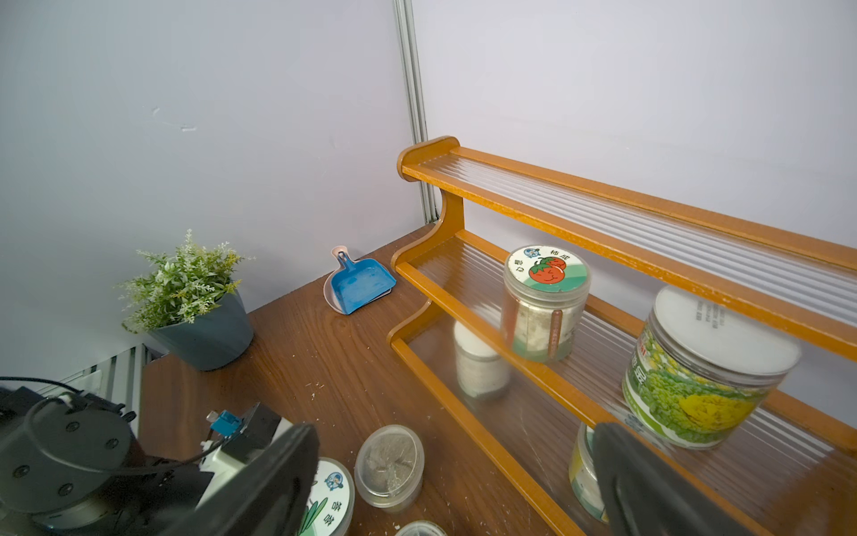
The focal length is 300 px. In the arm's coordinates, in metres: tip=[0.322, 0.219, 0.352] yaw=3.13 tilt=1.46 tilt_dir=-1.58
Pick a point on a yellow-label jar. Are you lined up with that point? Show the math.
Yellow-label jar: pixel (581, 468)
Where the gripper would land, going straight down: below the picture
Gap right in the picture ~ 0.128 m
Gap up in the picture ~ 0.105 m
Picture right, in the arm's axes = (cos(yaw), sin(yaw)) = (cos(3.13), sin(3.13)) = (-1.000, 0.012)
Picture up, in the arm's axes = (-sin(yaw), cos(yaw)) = (-0.012, -1.000)
Move = gap right * picture right + gap up * picture up = 0.128 * (-1.000, 0.012) + 0.105 * (-0.012, -1.000) = (-0.129, -0.103) m
Target = tip + move = (0.322, 0.219) + (-0.129, -0.103) = (0.193, 0.116) m
Distance to move = sqrt((-0.129)**2 + (-0.103)**2) = 0.165 m
Lined up (within 0.02 m)? 0.165 >= 0.02, so no
